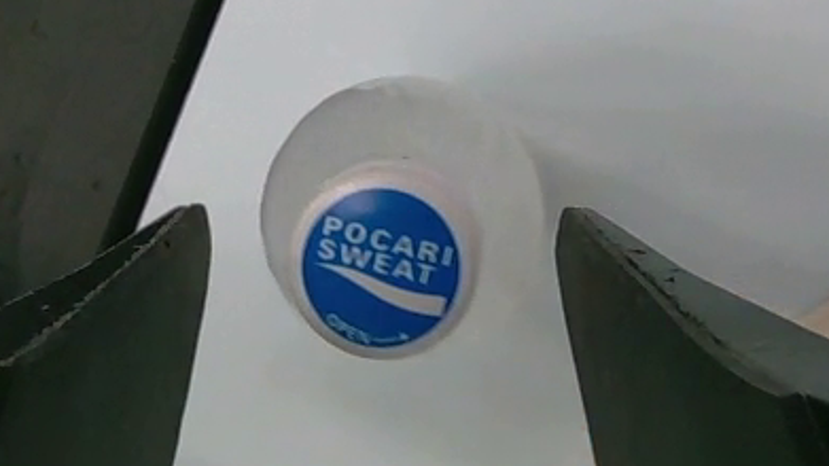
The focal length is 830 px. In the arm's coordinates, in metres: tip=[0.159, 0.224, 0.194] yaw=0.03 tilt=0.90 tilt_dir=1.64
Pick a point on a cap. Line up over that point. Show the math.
Cap: at (380, 267)
Where the gripper would land: (380, 224)
Error right in the image ~ 0.001 m
Error up in the image ~ -0.004 m
Image right, in the arm's axes = (cos(yaw), sin(yaw)) = (cos(0.03), sin(0.03)) = (1.000, 0.030)
Image up, in the arm's axes = (-sin(yaw), cos(yaw)) = (-0.030, 1.000)
Move = error right * image right + error up * image up = 0.001 * (1.000, 0.030) + (-0.004) * (-0.030, 1.000) = (0.001, -0.004) m
Target = tip + move = (0.159, 0.224) + (0.001, -0.004) = (0.160, 0.220) m
Length of the move = sqrt(0.001**2 + (-0.004)**2) = 0.004 m
Already lined up (within 0.02 m)? 0.004 < 0.02, so yes
